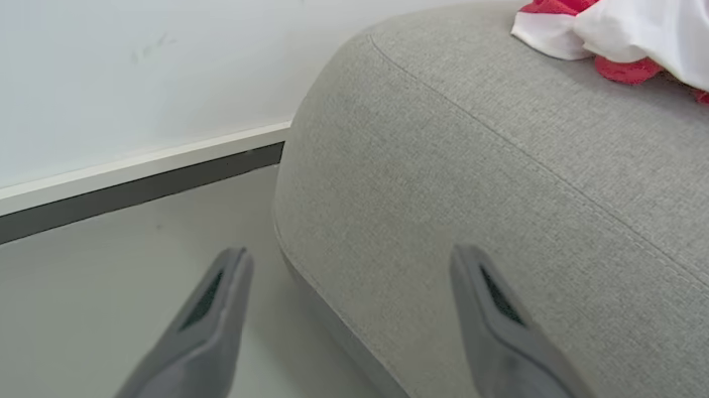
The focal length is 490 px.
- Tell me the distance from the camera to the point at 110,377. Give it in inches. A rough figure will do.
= 18
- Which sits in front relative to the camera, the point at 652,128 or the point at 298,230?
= point at 652,128
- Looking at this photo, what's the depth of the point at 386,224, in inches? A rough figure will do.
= 15
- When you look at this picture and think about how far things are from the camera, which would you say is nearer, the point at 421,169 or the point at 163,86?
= point at 421,169
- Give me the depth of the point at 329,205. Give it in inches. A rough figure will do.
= 16
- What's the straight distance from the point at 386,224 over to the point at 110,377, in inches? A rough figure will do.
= 12
